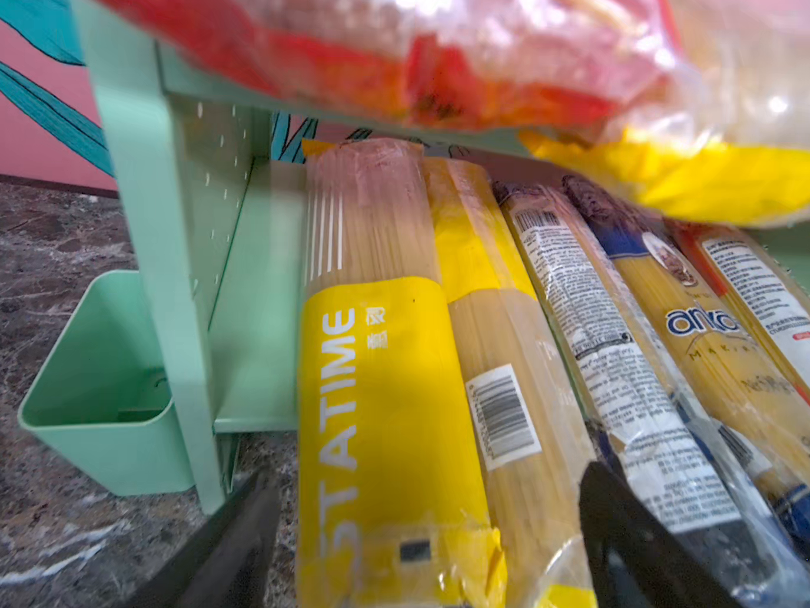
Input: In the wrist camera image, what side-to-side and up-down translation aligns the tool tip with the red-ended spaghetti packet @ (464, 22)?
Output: It needs 0.5 cm to the right and 9.0 cm up.
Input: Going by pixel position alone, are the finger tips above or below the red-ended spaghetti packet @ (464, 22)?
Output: In the frame, the finger tips are below the red-ended spaghetti packet @ (464, 22).
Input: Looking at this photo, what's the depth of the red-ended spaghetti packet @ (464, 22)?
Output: 4.7 cm from the camera.
